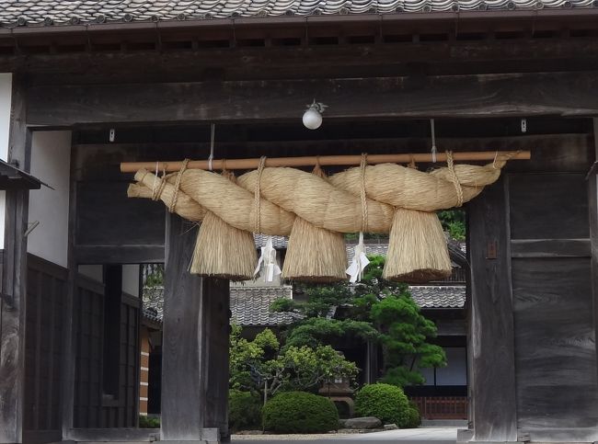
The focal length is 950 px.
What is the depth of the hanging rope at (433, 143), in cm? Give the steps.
Edge pixels: (432, 118), (434, 162)
True size ≈ 38.1 cm
Size in the image = √((434 - 432)² + (162 - 118)²) = 44 px
Depth = focal length · true size / size in the image = 950 · 38.1 / 44 = 822.6 cm
